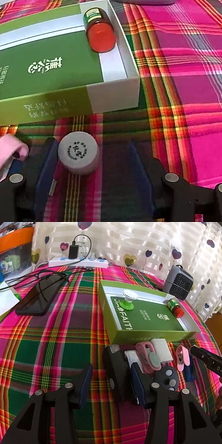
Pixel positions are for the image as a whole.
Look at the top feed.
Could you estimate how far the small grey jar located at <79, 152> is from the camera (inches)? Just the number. 5
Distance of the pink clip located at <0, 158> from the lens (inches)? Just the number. 4
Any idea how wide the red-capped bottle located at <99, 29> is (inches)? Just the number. 1
